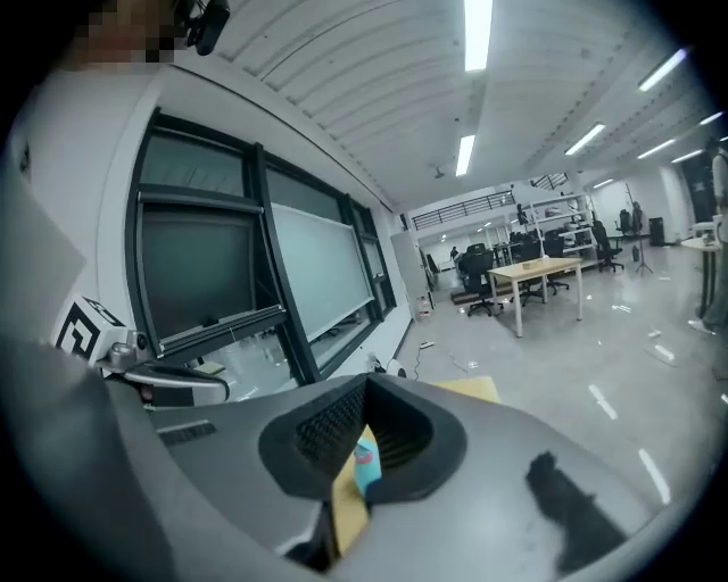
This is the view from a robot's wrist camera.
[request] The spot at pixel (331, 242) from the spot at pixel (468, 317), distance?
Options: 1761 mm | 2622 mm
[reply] 2622 mm
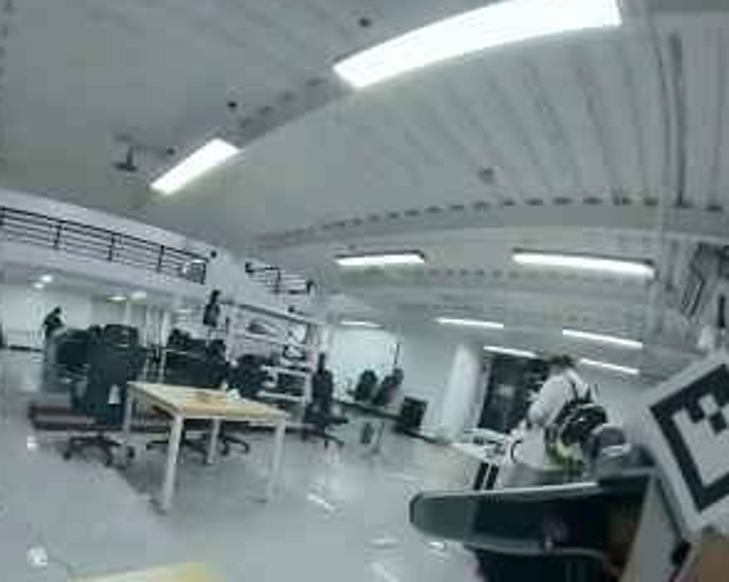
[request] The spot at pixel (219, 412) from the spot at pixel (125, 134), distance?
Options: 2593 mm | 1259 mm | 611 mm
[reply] 2593 mm
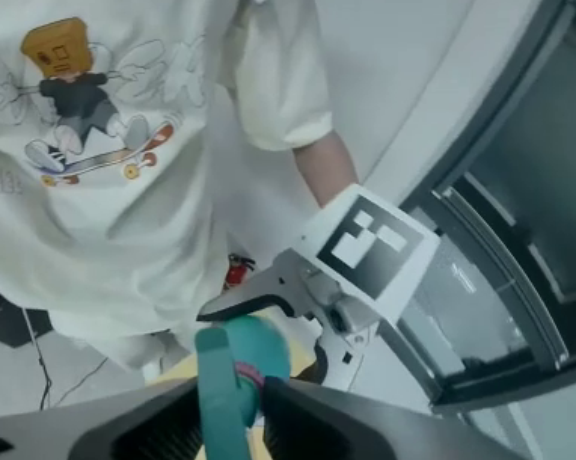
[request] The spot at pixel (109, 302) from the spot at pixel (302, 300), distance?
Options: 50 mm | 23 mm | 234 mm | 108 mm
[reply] 234 mm
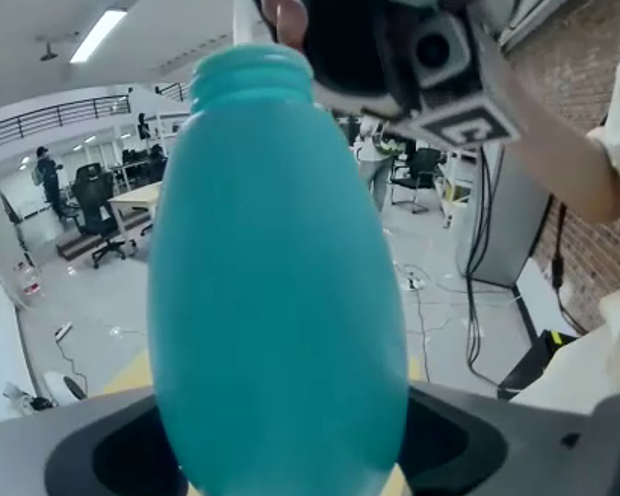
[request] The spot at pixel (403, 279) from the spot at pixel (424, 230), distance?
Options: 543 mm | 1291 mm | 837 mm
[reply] 1291 mm
